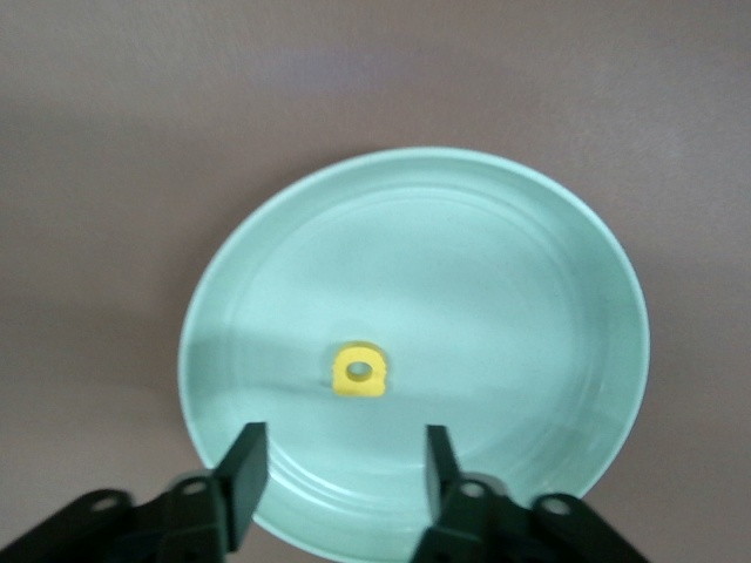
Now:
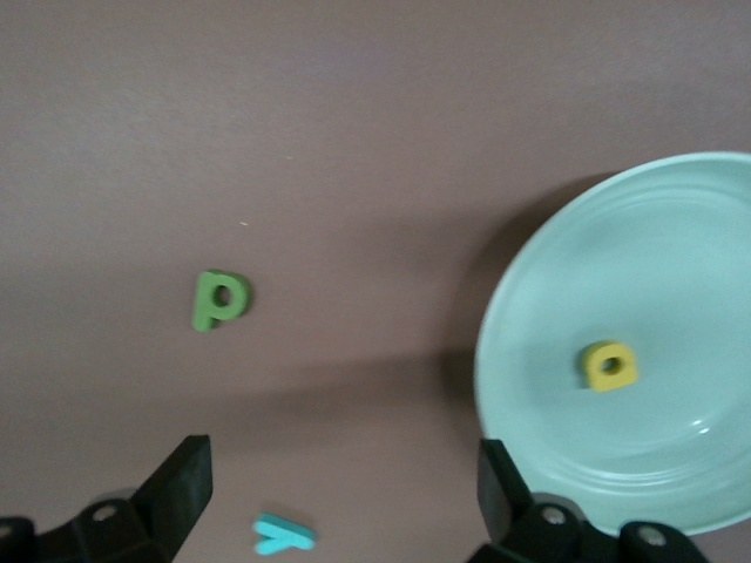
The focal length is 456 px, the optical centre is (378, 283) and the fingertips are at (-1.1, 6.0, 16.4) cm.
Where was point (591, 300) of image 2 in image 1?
[361, 292]
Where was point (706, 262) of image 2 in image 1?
[497, 291]
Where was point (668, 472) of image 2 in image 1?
[392, 500]
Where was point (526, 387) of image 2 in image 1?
[260, 366]
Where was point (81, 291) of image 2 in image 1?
out of view
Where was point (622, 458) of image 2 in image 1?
[354, 473]
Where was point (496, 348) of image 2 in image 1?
[224, 323]
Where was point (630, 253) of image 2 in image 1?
[417, 253]
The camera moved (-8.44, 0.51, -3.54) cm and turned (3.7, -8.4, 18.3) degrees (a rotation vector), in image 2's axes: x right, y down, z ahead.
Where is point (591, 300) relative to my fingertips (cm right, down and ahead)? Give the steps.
In image 1: (361, 292)
Lens distortion: small
Without the rotation = (361, 292) rotated by (-3.7, 8.4, -18.3) degrees = (435, 315)
Shift in x = 435 - 591 = -156 px
Pixels from centre = 435 - 378 = 57 px
Depth = (focal length · move right - pixels from centre · move ahead) / shift = (456 · (-8.44) - 57 · (-3.54)) / (-156) = (-3848.64 - (-201.78)) / (-156) = -3646.86 / (-156) = 23.4 cm
Right of the camera = (x - centre x) · depth / focal length = (591 - 378) · 23.4 / 456 = 10.9 cm
Down from the camera = (y - centre y) · depth / focal length = (300 - 283) · 23.4 / 456 = 0.9 cm
Offset = (right, down, depth) - fingertips = (10.9, 0.9, 23.4) - (-1.1, 6.0, 16.4) = (12.0, -5.1, 7.0) cm
Would closing now pinch that exact spot? no
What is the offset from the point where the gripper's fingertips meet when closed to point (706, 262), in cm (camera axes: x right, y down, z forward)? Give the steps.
In image 1: (497, 291)
Lens distortion: small
Without the rotation = (497, 291) rotated by (-3.7, 8.4, -18.3) degrees = (572, 270)
Shift in x = 572 - 706 = -134 px
Pixels from centre = 572 - 378 = 194 px
Depth = (focal length · move right - pixels from centre · move ahead) / shift = (456 · (-8.44) - 194 · (-3.54)) / (-134) = (-3848.64 - (-686.76)) / (-134) = -3161.88 / (-134) = 23.6 cm
Right of the camera ≈ 17.2 cm
Down from the camera ≈ -1.1 cm
Offset = (right, down, depth) - fingertips = (17.2, -1.1, 23.6) - (-1.1, 6.0, 16.4) = (18.3, -7.1, 7.2) cm
Would closing now pinch that exact spot? no
